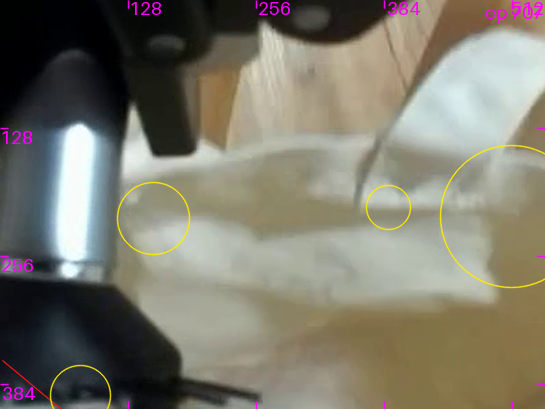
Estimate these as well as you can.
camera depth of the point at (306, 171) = 287 millimeters.
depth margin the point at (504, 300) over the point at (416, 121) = 88 millimeters.
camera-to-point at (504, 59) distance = 308 millimeters.
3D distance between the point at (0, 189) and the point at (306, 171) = 144 millimeters.
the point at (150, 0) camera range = 117 millimeters.
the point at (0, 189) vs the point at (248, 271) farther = The point at (248, 271).
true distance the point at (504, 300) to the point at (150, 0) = 281 millimeters.
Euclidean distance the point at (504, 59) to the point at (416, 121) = 43 millimeters.
